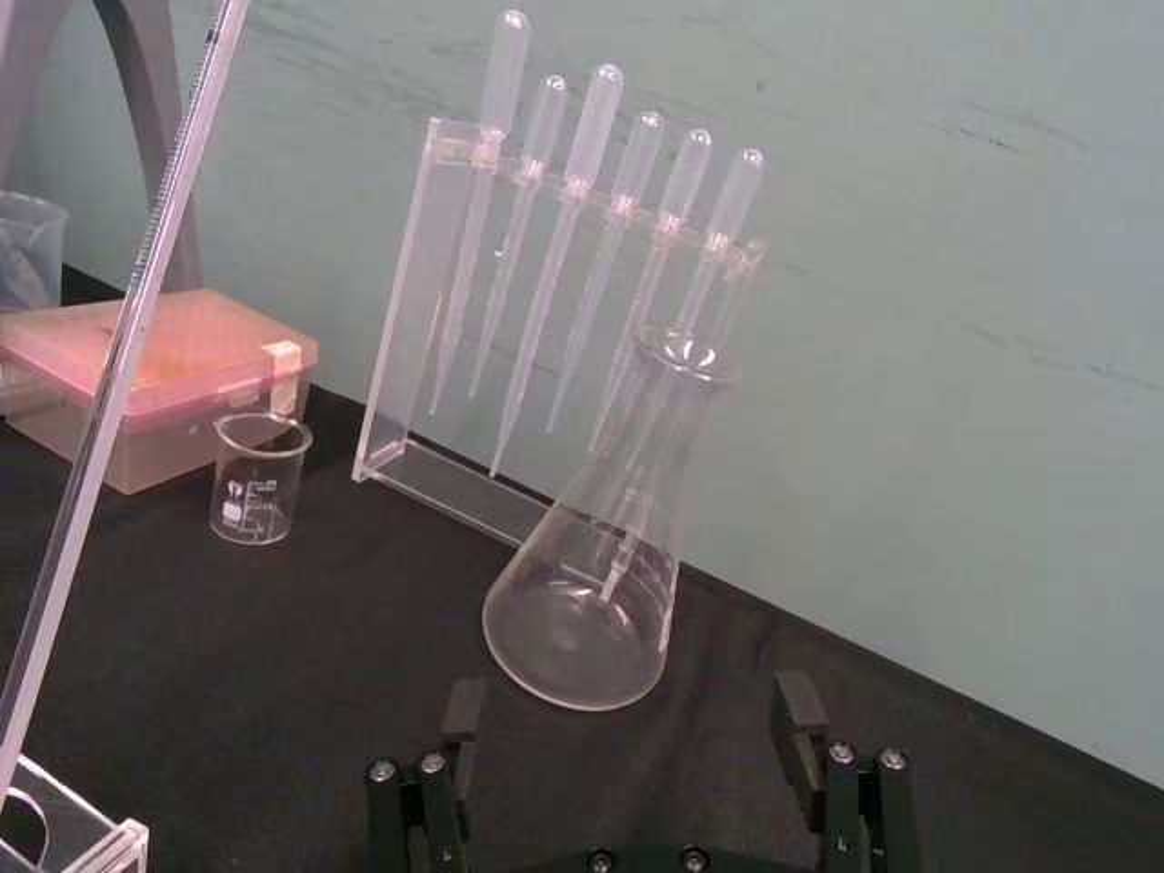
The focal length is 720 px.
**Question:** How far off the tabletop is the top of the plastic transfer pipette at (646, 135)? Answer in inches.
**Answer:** ~8.5 inches

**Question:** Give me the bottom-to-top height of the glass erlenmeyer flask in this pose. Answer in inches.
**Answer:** ~5.9 inches

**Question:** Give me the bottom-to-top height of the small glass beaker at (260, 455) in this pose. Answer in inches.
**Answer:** ~2.0 inches

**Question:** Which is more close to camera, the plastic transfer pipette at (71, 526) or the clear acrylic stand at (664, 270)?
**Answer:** the plastic transfer pipette

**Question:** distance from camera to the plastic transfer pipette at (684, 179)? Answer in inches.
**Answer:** ~12.2 inches

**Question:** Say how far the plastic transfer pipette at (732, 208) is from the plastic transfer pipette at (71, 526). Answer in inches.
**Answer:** ~10.3 inches

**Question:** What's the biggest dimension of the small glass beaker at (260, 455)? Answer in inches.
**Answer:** ~2.4 inches

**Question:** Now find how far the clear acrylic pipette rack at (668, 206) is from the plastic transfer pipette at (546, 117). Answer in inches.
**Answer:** ~2.7 inches

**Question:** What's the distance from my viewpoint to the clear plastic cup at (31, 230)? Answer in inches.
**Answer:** ~15.1 inches

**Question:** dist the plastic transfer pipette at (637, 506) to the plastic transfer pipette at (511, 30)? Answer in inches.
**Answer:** ~8.3 inches

